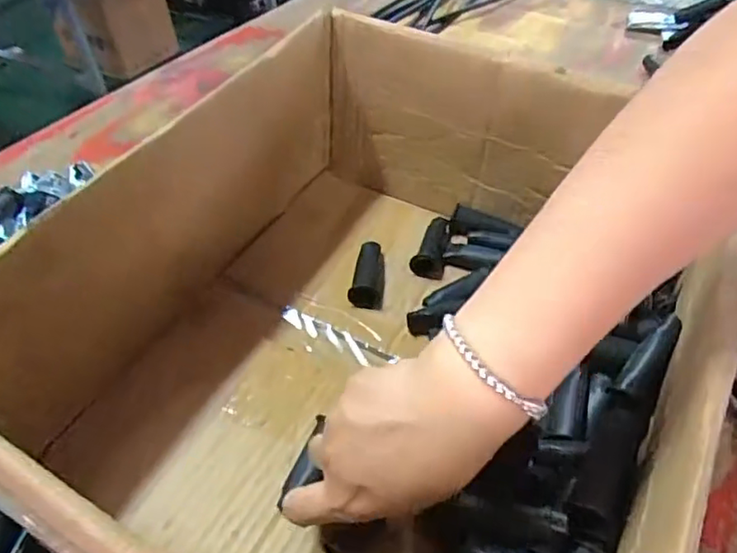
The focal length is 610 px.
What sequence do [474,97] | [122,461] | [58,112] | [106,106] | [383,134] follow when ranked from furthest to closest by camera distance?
[58,112]
[106,106]
[383,134]
[474,97]
[122,461]

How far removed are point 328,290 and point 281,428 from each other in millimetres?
126

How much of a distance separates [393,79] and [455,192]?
0.371 ft

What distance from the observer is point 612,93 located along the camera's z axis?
0.419 meters

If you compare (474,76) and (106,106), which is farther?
(106,106)

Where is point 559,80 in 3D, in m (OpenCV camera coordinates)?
(0.136, -0.140, 0.434)

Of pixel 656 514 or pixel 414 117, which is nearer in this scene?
pixel 656 514

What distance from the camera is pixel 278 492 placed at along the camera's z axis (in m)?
0.377

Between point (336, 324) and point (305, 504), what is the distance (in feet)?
0.564

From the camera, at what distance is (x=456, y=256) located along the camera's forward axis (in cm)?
50.8

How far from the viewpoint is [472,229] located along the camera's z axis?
53.3 centimetres

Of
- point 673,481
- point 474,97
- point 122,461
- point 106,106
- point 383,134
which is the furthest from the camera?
point 106,106

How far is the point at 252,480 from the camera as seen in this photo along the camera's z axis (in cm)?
38.0

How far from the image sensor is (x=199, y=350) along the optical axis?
0.461 metres

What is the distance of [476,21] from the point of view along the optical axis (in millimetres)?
985

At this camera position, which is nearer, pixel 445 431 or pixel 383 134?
pixel 445 431

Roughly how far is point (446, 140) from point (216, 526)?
343 millimetres

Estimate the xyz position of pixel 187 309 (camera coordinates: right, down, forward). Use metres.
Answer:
(-0.137, 0.025, 0.461)

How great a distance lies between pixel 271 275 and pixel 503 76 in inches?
9.53

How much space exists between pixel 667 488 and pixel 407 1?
96.8 centimetres

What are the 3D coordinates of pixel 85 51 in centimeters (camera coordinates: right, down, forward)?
(-112.6, -89.4, 242.4)

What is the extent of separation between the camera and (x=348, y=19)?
481mm

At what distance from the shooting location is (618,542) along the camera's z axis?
1.056ft
